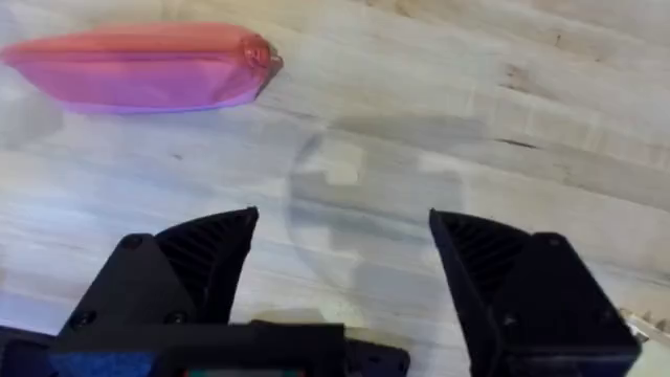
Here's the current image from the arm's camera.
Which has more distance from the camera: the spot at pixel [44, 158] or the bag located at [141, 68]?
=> The spot at pixel [44, 158], by depth.
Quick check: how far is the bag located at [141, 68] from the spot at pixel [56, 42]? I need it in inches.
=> That's roughly 3 in.
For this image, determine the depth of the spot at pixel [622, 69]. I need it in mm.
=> Around 443 mm.
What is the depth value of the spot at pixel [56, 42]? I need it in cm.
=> 32 cm, roughly.
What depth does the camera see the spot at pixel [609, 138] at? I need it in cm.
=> 45 cm or so.
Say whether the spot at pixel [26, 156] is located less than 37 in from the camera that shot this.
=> yes
